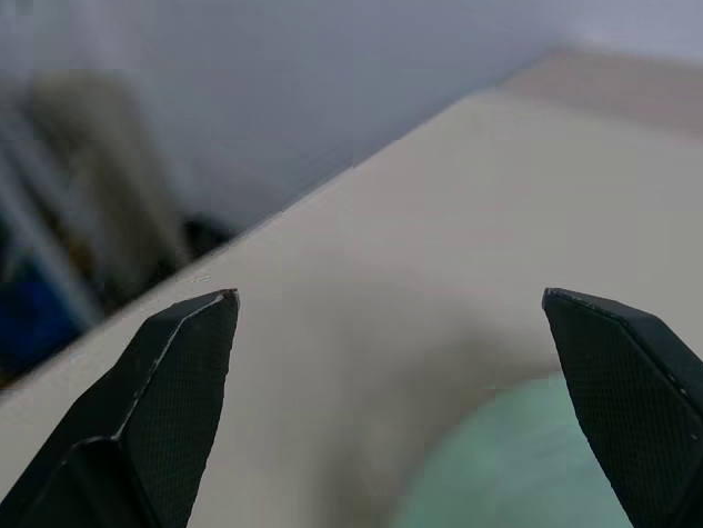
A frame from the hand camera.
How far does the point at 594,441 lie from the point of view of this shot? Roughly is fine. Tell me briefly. From the viewpoint of this photo, the point at 594,441 is 82 millimeters away.
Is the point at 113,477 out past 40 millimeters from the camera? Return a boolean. True
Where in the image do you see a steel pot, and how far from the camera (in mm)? I don't see any steel pot in this image.
